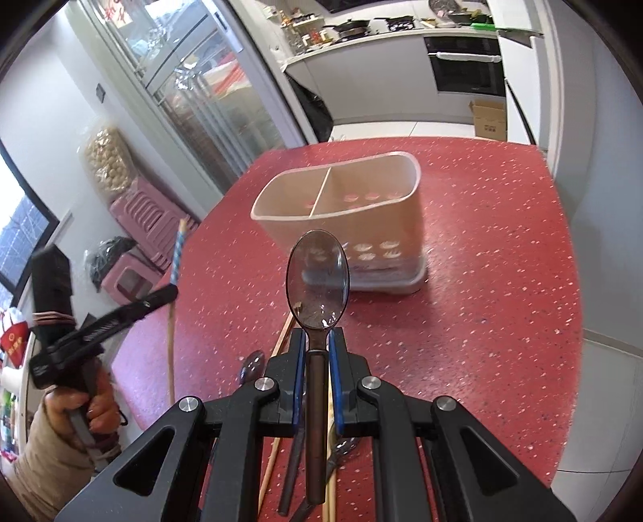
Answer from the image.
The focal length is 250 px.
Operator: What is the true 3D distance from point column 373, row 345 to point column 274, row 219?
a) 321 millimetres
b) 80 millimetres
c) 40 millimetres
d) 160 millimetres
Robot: d
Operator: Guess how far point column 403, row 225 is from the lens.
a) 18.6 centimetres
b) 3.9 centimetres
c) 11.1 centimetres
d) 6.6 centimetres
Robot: a
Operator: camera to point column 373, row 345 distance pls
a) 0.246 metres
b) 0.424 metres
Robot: a
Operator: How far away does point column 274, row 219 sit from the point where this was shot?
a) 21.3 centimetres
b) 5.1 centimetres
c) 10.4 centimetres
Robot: a
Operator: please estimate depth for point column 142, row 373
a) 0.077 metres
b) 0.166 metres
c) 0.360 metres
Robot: c
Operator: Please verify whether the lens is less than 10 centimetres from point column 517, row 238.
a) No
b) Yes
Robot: a
